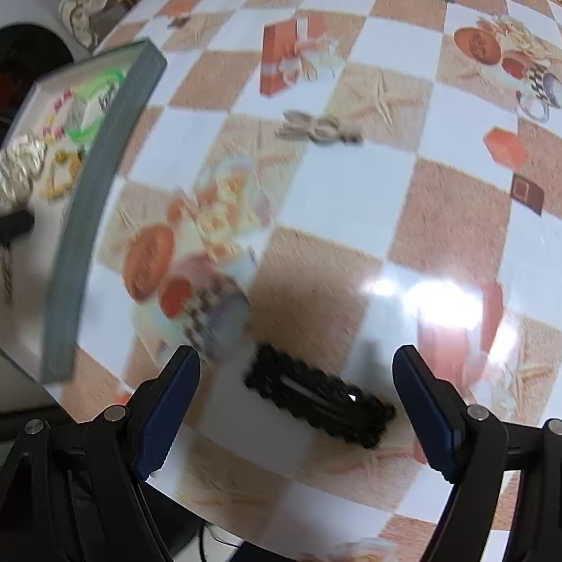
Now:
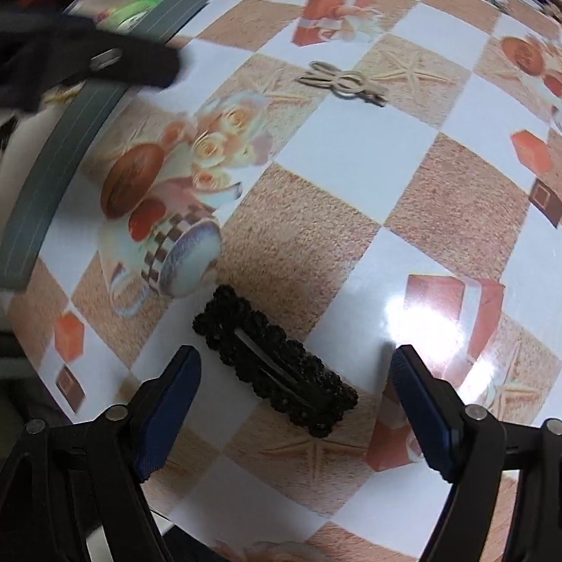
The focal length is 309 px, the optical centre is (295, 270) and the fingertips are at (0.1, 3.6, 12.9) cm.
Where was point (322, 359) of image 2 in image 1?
[360, 386]
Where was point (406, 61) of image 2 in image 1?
[372, 89]
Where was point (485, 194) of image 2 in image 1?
[469, 205]
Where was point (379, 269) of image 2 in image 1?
[391, 300]
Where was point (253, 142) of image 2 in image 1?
[253, 207]
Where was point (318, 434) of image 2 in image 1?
[369, 446]
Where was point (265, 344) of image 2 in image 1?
[309, 385]
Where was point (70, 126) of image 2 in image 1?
[74, 219]
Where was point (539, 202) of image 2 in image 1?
[520, 196]
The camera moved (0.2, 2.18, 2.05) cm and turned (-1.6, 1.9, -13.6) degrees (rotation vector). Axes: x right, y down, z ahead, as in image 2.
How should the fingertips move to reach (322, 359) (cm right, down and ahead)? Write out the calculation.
Match in image 1: (360, 386)
Lens distortion: too large to triangulate
Estimated depth: about 13.2 cm
Right of the camera = (x - centre x) * depth / focal length = (322 - 295) * 13.2 / 309 = 1.2 cm
Down from the camera = (y - centre y) * depth / focal length = (359 - 270) * 13.2 / 309 = 3.8 cm
From the fingertips = (right, down, depth) - fingertips = (1.2, 3.8, 13.2) - (0.1, 3.6, 12.9) = (1.1, 0.2, 0.3) cm
Between the fingers? yes
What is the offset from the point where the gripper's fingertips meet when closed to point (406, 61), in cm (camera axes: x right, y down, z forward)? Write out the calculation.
Match in image 1: (372, 89)
Lens distortion: too large to triangulate
Estimated depth: about 15.4 cm
Right of the camera: about 7.1 cm
Down from the camera: about -13.3 cm
From the fingertips = (right, down, depth) - fingertips = (7.1, -13.3, 15.4) - (0.1, 3.6, 12.9) = (7.0, -16.9, 2.5) cm
Between the fingers? no
